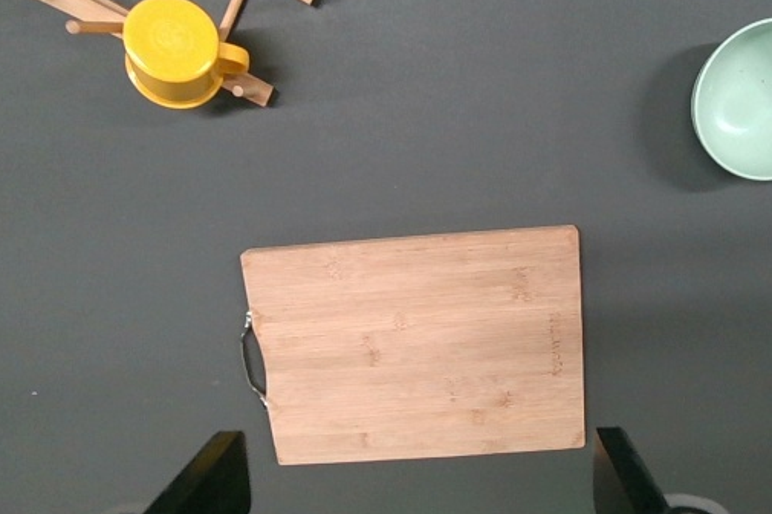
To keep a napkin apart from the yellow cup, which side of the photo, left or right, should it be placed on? right
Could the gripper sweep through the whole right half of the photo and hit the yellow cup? no
